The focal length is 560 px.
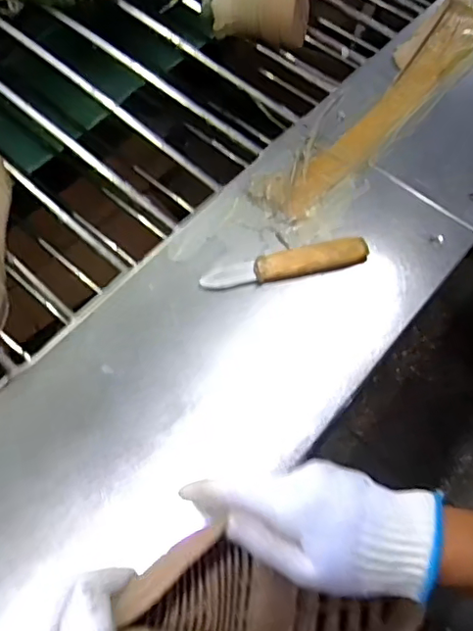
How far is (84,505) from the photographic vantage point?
1.532 ft

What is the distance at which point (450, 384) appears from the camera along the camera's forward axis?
4.053ft

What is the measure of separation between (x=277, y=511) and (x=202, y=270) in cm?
24.3

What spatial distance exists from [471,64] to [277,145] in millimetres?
273

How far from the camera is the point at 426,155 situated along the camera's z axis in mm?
597

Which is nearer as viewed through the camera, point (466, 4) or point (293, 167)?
point (293, 167)

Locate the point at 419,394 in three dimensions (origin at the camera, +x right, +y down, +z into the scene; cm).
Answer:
(40.8, 17.3, 123.2)

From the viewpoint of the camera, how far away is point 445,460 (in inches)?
46.48

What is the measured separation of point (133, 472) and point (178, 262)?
0.643 feet

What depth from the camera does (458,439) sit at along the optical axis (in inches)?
46.82

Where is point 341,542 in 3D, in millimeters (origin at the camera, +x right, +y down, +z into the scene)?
(70, 149, 381)

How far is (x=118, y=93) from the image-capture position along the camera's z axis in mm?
1072

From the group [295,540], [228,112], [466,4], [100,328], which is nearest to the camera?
[295,540]

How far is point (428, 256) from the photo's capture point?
542 mm

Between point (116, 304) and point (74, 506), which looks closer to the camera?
point (74, 506)

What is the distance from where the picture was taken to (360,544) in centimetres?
38.0

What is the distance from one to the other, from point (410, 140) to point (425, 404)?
0.766m

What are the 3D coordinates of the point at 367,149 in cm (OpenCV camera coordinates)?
(14.6, -18.5, 59.8)

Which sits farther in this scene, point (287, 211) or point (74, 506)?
point (287, 211)

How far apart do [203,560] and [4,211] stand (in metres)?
0.396

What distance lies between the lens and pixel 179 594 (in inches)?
15.15

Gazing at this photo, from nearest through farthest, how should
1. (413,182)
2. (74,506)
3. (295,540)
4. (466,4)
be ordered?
(295,540), (74,506), (413,182), (466,4)

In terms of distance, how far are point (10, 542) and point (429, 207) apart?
18.90 inches
